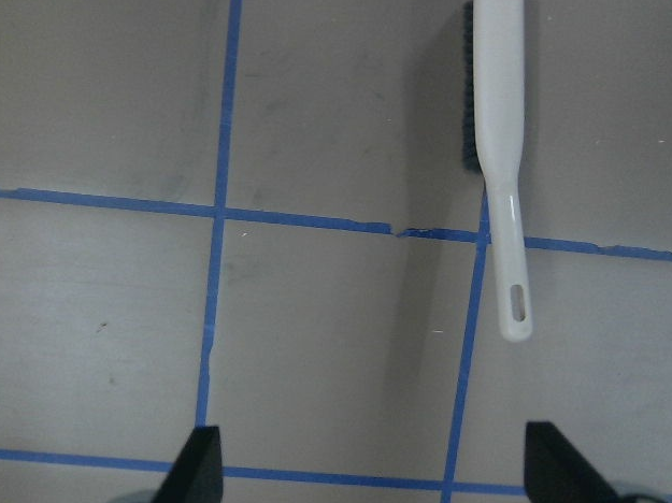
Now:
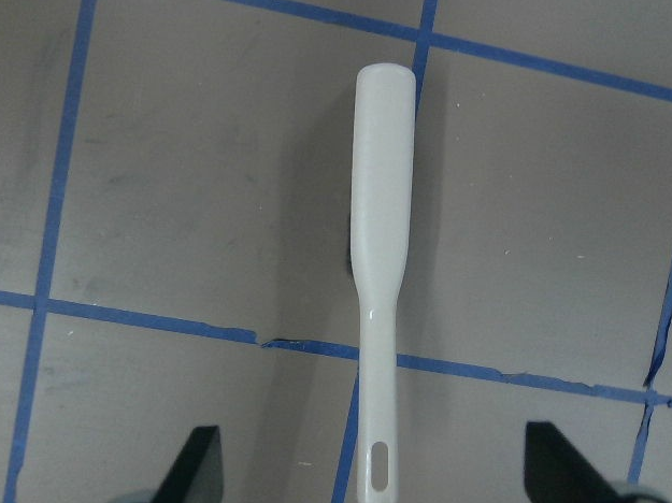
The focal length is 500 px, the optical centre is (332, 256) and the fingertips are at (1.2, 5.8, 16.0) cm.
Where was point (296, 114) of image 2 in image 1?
[413, 38]
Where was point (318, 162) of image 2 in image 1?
[435, 77]
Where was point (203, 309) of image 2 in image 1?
[348, 208]
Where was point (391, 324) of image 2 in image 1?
[516, 194]
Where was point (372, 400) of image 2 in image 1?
[506, 254]
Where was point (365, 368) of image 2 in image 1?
[496, 231]
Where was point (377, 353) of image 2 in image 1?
[506, 218]
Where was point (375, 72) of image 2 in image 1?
out of view
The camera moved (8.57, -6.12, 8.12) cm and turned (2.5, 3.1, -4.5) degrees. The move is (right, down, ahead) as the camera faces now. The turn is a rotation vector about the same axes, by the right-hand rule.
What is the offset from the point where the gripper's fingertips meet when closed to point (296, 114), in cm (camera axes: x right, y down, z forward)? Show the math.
Match in image 1: (413, 38)
Lens distortion: small
Without the rotation = (413, 38) rotated by (-2.5, -3.1, 4.5) degrees = (400, 71)
Shift in x = 400 - 296 = 104 px
Pixels from centre = 400 - 332 = 68 px
Depth = (focal length · move right - pixels from centre · move ahead) / shift = (500 · 8.57 - 68 · 8.12) / 104 = (4285 - 552.16) / 104 = 3732.84 / 104 = 35.9 cm
Right of the camera = (x - centre x) · depth / focal length = (296 - 332) · 35.9 / 500 = -2.6 cm
Down from the camera = (y - centre y) · depth / focal length = (114 - 256) · 35.9 / 500 = -10.2 cm
Offset = (right, down, depth) - fingertips = (-2.6, -10.2, 35.9) - (1.2, 5.8, 16.0) = (-3.8, -16.0, 19.9) cm
Is that point where the fingertips would close? no
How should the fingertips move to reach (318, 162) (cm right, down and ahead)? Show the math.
Match in image 1: (435, 77)
Lens distortion: small
Without the rotation = (435, 77) rotated by (-2.5, -3.1, 4.5) degrees = (418, 110)
Shift in x = 418 - 318 = 100 px
Pixels from centre = 418 - 332 = 86 px
Depth = (focal length · move right - pixels from centre · move ahead) / shift = (500 · 8.57 - 86 · 8.12) / 100 = (4285 - 698.32) / 100 = 3586.68 / 100 = 35.9 cm
Right of the camera = (x - centre x) · depth / focal length = (318 - 332) · 35.9 / 500 = -1.0 cm
Down from the camera = (y - centre y) · depth / focal length = (162 - 256) · 35.9 / 500 = -6.7 cm
Offset = (right, down, depth) - fingertips = (-1.0, -6.7, 35.9) - (1.2, 5.8, 16.0) = (-2.2, -12.5, 19.9) cm
Is that point where the fingertips would close? no
